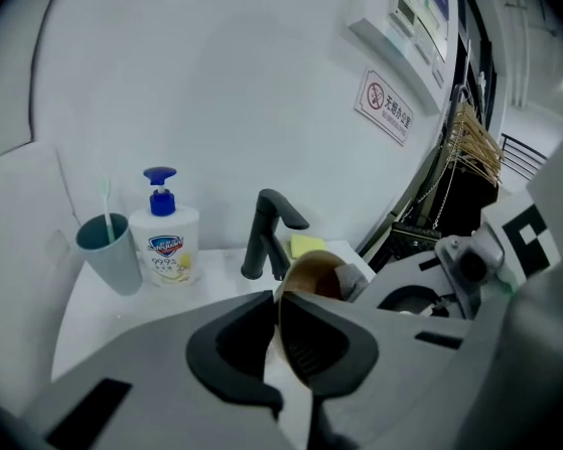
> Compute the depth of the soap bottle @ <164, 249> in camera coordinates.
Estimated at 0.169m.
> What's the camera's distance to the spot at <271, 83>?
Estimated at 0.199m.
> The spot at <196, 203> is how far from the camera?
Depth: 0.273m.
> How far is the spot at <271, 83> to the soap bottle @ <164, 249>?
Looks like 0.308m.
